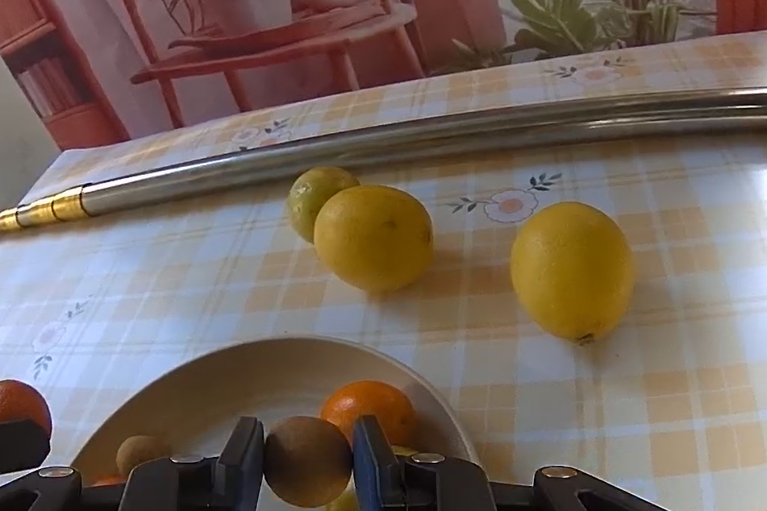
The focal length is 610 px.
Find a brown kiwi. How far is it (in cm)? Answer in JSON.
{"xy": [306, 453], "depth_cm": 11.9}
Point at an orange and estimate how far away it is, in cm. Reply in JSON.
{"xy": [396, 405], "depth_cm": 22.5}
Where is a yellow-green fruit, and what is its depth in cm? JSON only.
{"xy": [570, 256], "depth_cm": 22.2}
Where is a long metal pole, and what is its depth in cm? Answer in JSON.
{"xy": [642, 114], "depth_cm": 31.1}
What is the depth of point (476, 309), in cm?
28.7
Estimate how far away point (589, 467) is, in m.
0.208
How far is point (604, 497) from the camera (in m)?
0.075
